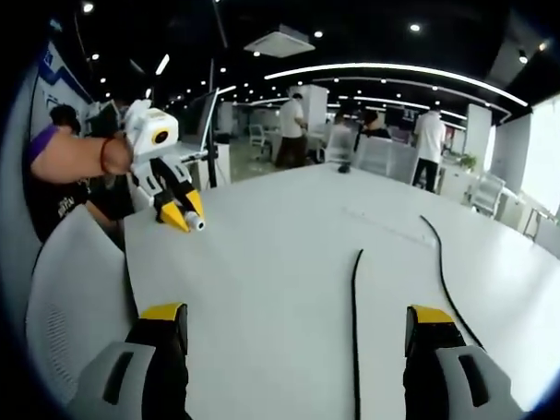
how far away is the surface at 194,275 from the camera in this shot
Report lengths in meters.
around 0.318 meters
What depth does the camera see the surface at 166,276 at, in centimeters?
around 30.7 centimeters
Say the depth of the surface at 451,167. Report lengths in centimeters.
around 218.6 centimeters
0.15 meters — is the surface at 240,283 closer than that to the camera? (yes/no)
no
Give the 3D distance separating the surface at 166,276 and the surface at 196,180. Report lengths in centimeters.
around 192.7 centimeters
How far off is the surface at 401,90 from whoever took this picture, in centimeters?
around 398.8 centimeters
